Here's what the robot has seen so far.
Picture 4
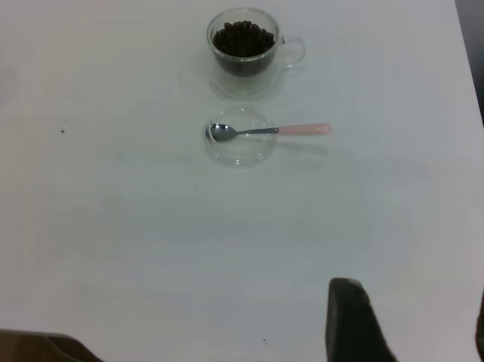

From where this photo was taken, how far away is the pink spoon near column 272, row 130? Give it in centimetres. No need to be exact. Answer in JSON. {"value_cm": 56}
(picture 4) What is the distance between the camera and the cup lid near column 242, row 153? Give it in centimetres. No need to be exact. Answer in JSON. {"value_cm": 54}
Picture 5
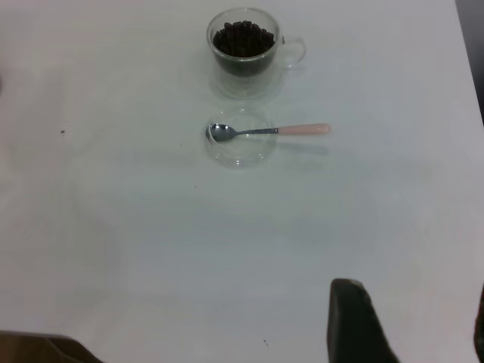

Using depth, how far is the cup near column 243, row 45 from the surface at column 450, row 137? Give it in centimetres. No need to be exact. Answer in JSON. {"value_cm": 27}
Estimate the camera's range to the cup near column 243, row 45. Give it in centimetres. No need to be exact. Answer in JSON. {"value_cm": 54}
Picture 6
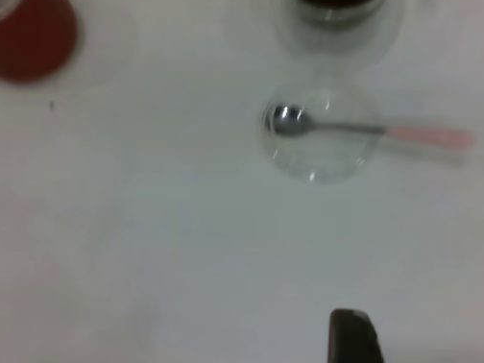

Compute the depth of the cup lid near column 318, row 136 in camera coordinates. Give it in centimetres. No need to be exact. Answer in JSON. {"value_cm": 45}
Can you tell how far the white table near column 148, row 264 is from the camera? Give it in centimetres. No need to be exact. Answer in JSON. {"value_cm": 43}
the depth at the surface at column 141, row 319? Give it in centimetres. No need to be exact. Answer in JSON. {"value_cm": 42}
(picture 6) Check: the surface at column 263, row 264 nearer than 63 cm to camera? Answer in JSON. {"value": true}
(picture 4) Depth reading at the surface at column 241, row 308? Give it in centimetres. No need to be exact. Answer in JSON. {"value_cm": 46}
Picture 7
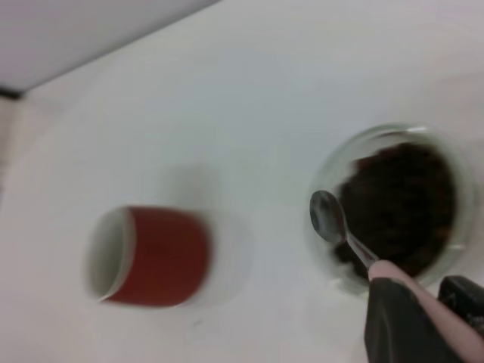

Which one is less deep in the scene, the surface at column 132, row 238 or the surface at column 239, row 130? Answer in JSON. {"value": "surface at column 132, row 238"}
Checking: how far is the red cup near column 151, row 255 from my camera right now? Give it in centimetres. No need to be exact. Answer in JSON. {"value_cm": 38}
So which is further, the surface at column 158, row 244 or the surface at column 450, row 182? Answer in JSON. {"value": "surface at column 158, row 244"}
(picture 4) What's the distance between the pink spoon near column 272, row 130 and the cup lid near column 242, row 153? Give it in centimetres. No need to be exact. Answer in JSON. {"value_cm": 5}
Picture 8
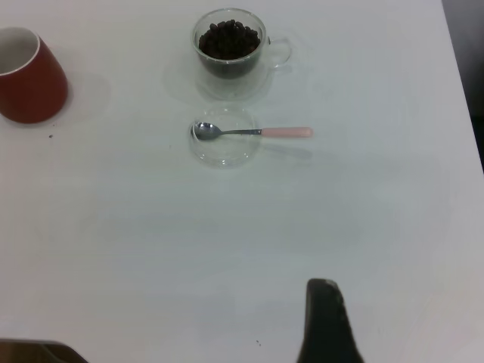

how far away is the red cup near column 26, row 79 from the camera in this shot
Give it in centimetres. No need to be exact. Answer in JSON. {"value_cm": 50}
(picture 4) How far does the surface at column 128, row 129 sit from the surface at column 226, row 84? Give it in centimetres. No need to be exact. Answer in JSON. {"value_cm": 14}
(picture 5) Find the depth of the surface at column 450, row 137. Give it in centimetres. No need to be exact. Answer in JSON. {"value_cm": 55}
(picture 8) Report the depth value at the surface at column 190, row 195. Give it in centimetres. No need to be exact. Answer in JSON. {"value_cm": 52}
